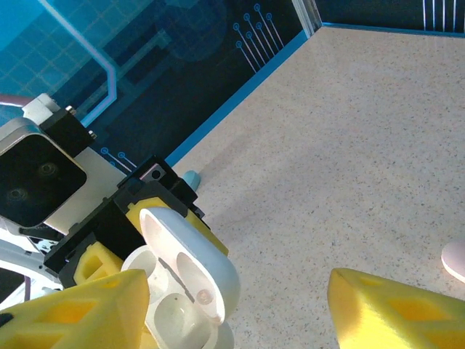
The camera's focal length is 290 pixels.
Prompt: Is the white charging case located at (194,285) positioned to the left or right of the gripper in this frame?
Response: The side of the gripper that the white charging case is on is the left.

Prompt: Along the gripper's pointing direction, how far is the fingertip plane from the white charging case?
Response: In the pointing direction, the distance still to close between the jaws and the white charging case is 0.009 m.

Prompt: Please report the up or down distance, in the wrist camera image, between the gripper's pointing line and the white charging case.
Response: In the gripper frame, the vertical correction needed to align with the white charging case is 0.011 m down.

